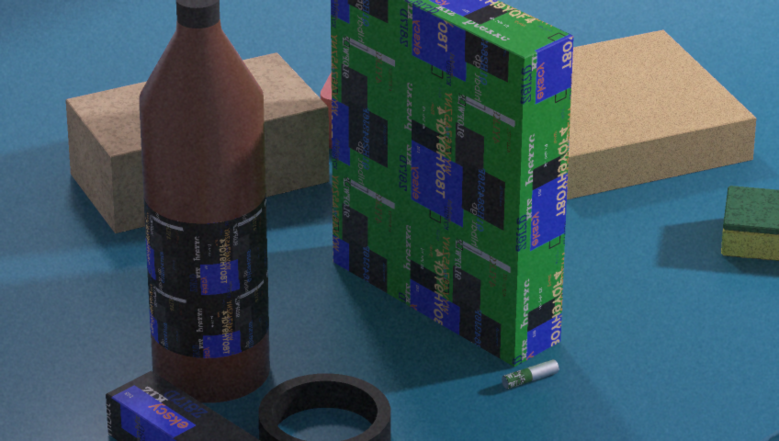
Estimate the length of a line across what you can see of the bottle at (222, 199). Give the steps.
True span ≈ 8.6 cm
Edge pixels: (144, 203), (265, 198)
Span in pixels = sqrt((265 - 144)^2 + (203 - 198)^2) = 121 px
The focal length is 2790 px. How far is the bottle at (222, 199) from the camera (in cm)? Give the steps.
Depth = focal length * true span / span in pixels = 2790 * 8.6 / 121 = 198.3 cm
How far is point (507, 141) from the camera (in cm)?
200.0
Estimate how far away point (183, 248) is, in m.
1.984
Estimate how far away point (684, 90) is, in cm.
237.1
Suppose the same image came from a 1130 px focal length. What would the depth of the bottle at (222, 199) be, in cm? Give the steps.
Depth = focal length * true span / span in pixels = 1130 * 8.6 / 121 = 80.3 cm
